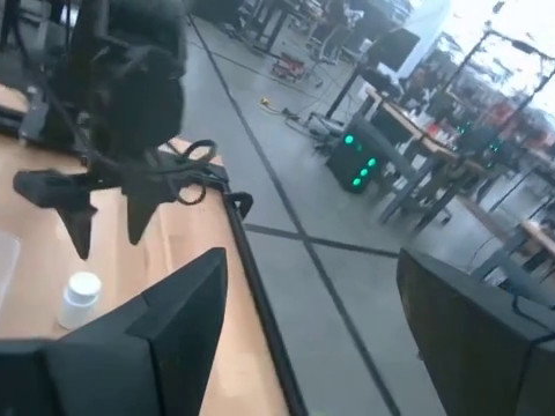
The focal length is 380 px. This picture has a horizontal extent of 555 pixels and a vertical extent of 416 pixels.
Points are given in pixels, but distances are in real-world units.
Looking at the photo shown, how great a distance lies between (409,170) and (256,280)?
3.27 m

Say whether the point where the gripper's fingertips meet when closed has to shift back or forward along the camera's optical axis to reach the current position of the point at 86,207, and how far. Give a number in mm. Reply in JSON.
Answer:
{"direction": "forward", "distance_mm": 245}

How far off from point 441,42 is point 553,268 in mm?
2940

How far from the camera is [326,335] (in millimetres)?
2108

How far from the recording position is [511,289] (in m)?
2.74

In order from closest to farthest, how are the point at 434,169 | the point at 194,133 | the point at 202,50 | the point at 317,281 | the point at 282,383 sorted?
the point at 282,383, the point at 317,281, the point at 194,133, the point at 434,169, the point at 202,50

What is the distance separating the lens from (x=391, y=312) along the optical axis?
2611 millimetres

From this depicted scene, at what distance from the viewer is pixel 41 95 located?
76.3 centimetres

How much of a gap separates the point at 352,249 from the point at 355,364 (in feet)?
3.68

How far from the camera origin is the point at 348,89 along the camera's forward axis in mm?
4937

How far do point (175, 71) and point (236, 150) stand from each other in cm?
306.1

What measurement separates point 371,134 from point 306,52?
7.281 feet

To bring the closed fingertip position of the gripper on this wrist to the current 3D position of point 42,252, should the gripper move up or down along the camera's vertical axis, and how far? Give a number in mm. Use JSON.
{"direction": "down", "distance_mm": 49}

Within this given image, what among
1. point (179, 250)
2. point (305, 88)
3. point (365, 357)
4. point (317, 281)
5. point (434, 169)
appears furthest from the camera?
point (305, 88)

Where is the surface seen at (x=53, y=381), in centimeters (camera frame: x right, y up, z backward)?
(-2.2, -1.7, -3.6)

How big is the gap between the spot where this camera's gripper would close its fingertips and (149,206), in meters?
0.38

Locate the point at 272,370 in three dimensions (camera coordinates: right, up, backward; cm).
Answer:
(-0.9, -26.0, -59.7)

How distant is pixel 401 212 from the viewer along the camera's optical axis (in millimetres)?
4088

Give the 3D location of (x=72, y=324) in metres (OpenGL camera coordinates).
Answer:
(-0.264, -0.150, -0.472)

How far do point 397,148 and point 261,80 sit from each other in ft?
7.67

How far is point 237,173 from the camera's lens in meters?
3.03

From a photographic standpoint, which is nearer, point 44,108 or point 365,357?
point 44,108

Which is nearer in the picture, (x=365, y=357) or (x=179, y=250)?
(x=179, y=250)

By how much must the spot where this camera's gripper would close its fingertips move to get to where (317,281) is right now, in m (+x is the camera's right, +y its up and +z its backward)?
(0.252, -0.463, -2.351)

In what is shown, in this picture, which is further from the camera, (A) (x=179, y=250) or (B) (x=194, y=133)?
(B) (x=194, y=133)

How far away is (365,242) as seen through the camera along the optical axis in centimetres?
323.8

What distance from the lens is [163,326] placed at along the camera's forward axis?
2.44 inches
